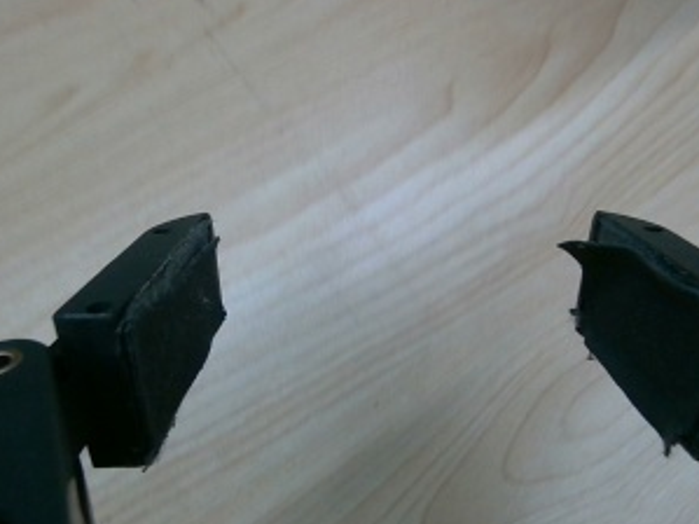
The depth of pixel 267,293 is 176 mm.
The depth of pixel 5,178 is 207 mm.
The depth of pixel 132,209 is 195 mm.
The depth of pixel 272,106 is 211 mm.
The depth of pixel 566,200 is 180 mm.
